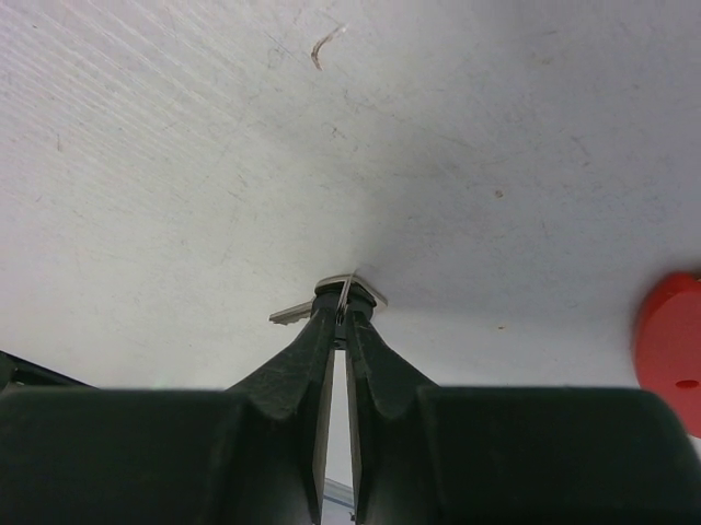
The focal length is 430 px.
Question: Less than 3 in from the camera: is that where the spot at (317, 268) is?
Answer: No.

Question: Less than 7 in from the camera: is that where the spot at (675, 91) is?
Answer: Yes.

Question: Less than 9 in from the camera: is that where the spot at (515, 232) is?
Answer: Yes.

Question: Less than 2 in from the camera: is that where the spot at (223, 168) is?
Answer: No.

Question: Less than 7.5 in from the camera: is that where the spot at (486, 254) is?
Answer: Yes.

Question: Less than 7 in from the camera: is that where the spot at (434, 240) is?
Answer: Yes.

